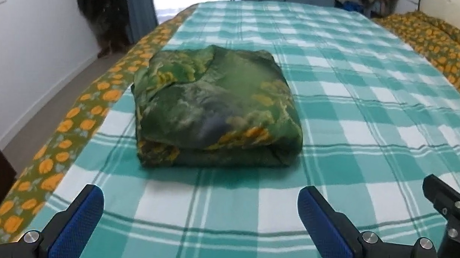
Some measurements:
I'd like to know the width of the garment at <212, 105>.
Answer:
About 25.9 cm
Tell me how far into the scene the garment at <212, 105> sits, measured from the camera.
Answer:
About 33.7 cm
